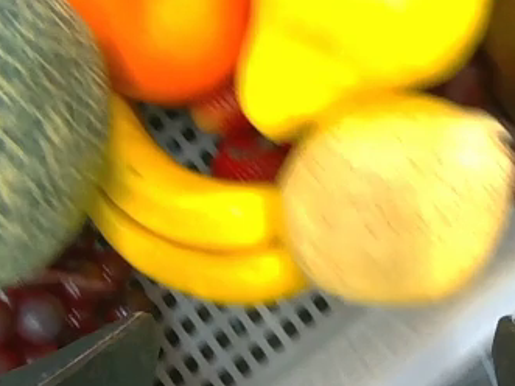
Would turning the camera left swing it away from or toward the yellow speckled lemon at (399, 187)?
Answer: away from
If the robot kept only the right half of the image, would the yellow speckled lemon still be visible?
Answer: yes
